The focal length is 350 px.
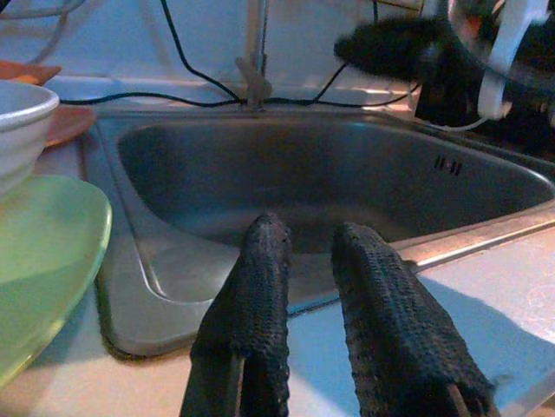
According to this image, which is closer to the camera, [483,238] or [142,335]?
[142,335]

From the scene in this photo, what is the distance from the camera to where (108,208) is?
0.197m

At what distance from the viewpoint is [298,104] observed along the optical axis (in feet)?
2.221

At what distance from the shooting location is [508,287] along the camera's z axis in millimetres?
209

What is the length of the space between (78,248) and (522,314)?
0.770 ft

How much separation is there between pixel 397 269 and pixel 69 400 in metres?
0.117

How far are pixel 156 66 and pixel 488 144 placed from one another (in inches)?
20.98

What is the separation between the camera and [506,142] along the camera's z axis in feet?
1.824

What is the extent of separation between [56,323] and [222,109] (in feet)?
1.583

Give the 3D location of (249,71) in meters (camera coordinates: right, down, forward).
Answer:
(-0.047, -0.206, 0.523)

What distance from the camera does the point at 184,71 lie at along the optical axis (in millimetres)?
556

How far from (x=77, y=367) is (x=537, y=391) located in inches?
7.42

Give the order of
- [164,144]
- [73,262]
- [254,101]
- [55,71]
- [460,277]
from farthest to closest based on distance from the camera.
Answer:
[254,101] → [164,144] → [55,71] → [460,277] → [73,262]

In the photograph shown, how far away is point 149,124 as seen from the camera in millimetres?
458

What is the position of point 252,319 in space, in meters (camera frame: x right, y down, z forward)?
(-0.005, 0.020, 0.062)

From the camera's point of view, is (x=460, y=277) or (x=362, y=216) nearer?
(x=460, y=277)

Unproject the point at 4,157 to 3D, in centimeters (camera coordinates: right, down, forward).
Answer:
(-10.4, -1.9, 13.0)

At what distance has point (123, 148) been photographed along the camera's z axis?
0.407 metres

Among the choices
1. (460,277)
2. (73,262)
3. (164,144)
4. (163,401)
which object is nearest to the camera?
(163,401)

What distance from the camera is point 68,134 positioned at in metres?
0.320

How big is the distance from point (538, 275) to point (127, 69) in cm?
55.8

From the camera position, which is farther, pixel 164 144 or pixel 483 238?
pixel 164 144

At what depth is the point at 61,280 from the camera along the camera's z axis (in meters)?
0.151
